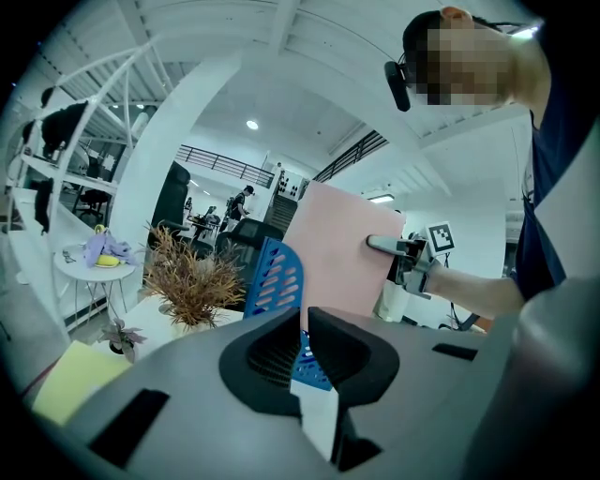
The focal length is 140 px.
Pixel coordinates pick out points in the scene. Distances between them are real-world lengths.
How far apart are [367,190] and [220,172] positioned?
5237 mm

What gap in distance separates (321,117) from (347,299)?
15.958 ft

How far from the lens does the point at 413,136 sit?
3.988ft

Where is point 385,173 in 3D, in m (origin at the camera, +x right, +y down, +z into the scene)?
(1.576, -1.250, 2.247)

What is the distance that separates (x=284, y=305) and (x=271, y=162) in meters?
6.475

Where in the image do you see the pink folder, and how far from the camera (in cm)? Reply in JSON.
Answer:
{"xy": [333, 259], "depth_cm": 27.6}

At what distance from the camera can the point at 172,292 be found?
0.189 m

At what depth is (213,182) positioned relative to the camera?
4.803 m

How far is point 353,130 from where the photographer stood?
3434mm

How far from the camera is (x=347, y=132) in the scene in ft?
11.841

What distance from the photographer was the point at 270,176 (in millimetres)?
5518

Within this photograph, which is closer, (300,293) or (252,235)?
(300,293)

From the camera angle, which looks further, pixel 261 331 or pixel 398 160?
pixel 398 160

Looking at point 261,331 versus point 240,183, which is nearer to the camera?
point 261,331

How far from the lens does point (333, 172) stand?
3.761m

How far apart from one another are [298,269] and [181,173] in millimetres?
1516

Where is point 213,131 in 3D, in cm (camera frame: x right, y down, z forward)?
(-355.6, -448.3, 438.1)

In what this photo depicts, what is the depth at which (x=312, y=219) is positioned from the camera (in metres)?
0.290

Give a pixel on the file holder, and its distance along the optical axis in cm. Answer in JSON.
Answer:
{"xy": [277, 280], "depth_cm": 27.6}
